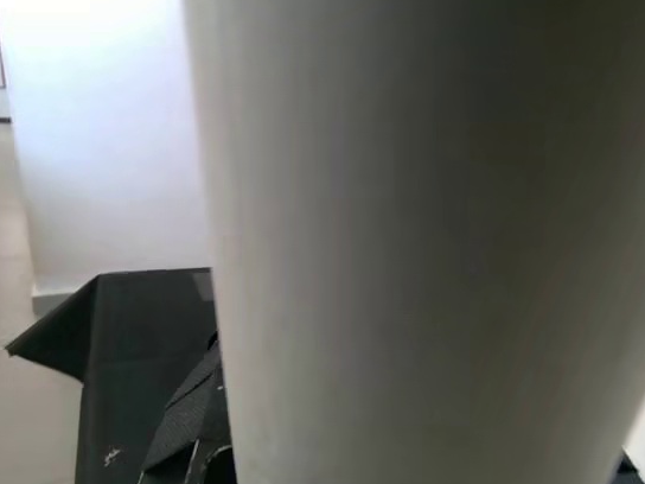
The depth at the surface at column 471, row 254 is four centimetres.
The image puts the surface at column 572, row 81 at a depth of four centimetres.
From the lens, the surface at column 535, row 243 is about four centimetres away.
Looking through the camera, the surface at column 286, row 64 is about four centimetres away.
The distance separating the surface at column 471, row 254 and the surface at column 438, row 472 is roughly three centimetres.
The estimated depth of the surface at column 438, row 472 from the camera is six centimetres.
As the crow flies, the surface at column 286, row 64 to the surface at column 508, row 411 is four centimetres.
